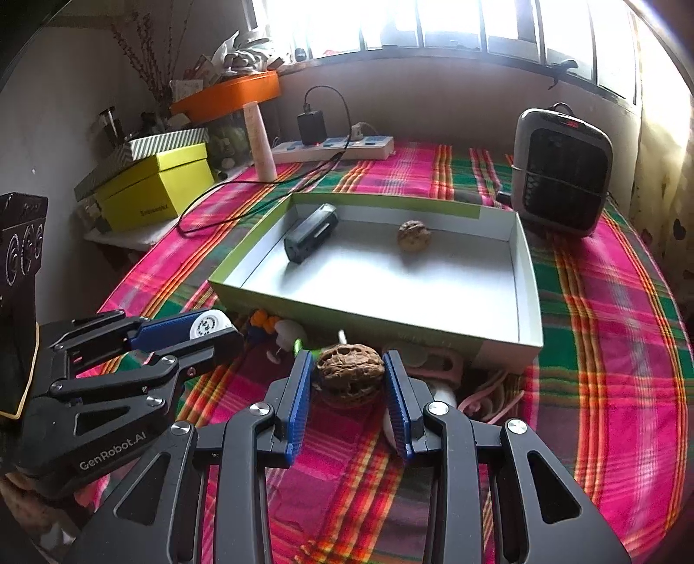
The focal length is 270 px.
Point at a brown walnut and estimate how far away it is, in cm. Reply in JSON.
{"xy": [349, 378], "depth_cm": 10.1}
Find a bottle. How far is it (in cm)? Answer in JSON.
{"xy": [211, 326], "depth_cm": 14.0}
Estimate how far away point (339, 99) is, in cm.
51.7
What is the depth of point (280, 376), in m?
0.170
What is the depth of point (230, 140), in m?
0.511
